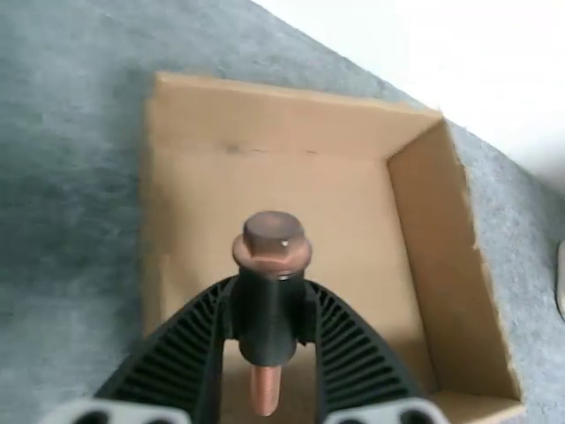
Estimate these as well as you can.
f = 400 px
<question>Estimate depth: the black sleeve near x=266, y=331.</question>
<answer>The black sleeve near x=266, y=331 sits about 11.4cm away.</answer>
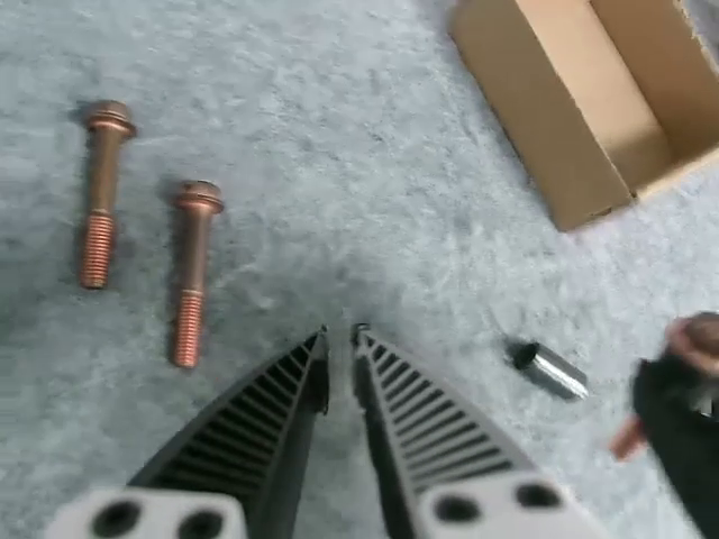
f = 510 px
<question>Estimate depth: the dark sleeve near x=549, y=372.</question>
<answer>The dark sleeve near x=549, y=372 sits about 25.8cm away.</answer>
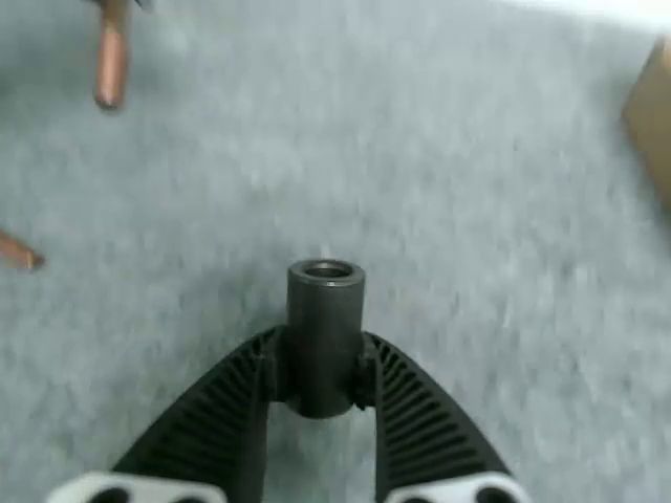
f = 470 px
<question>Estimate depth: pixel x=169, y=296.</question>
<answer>Pixel x=169, y=296 sits about 23.6cm away.</answer>
